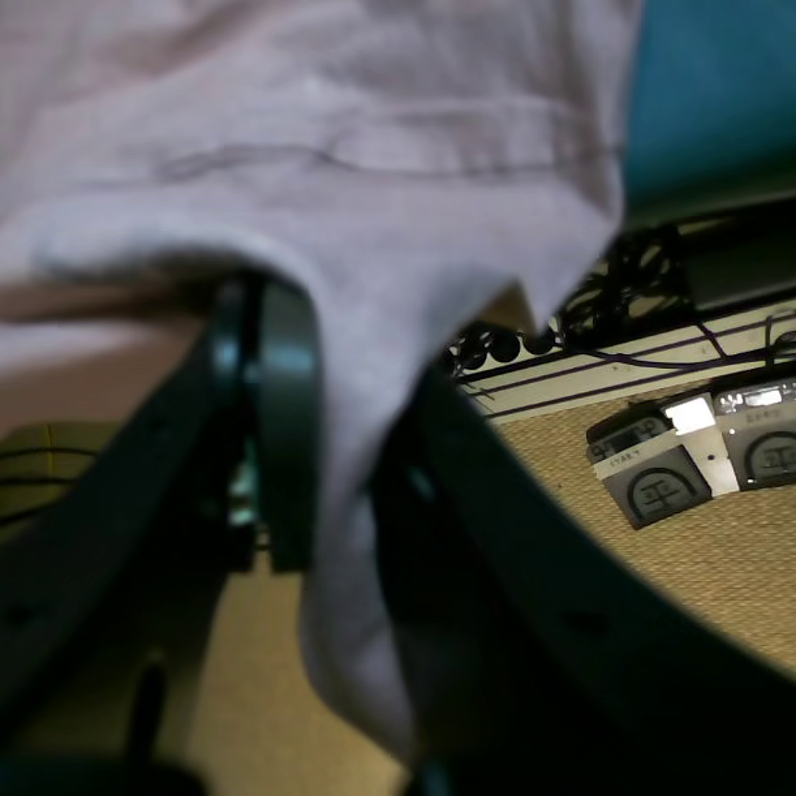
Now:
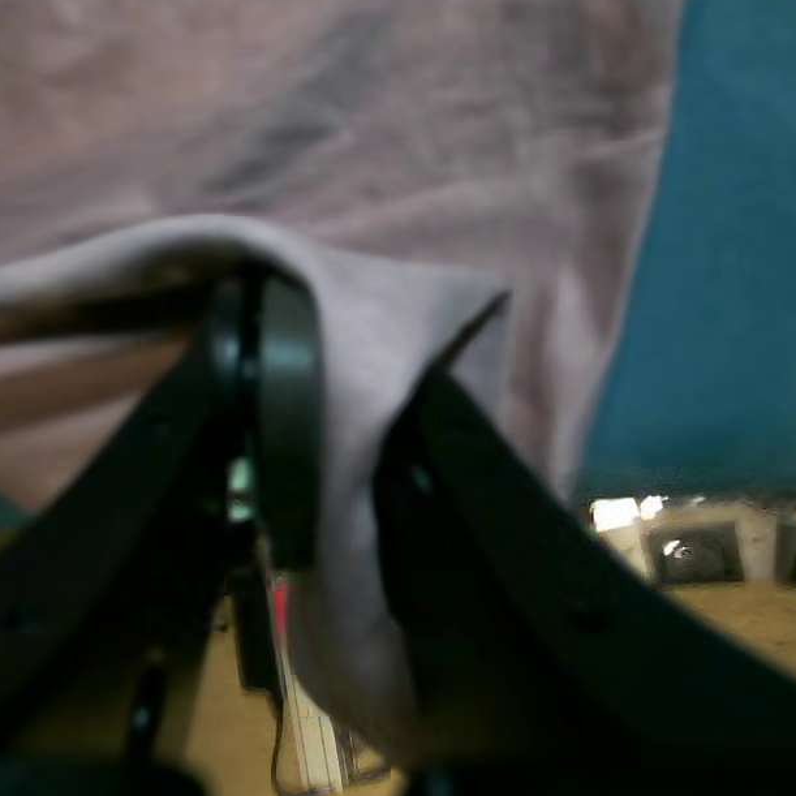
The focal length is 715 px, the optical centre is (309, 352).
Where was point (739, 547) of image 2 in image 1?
out of view
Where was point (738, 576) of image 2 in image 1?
out of view
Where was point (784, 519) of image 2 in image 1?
out of view
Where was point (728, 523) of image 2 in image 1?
out of view
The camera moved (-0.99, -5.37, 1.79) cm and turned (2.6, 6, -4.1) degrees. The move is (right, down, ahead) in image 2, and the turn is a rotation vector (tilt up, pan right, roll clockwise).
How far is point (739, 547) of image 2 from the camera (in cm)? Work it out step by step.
Same point in image 1: out of view, so can't triangulate
Depth ≈ 84.9 cm
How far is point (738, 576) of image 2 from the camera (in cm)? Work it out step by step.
Same point in image 1: out of view, so can't triangulate
Depth ≈ 85.1 cm
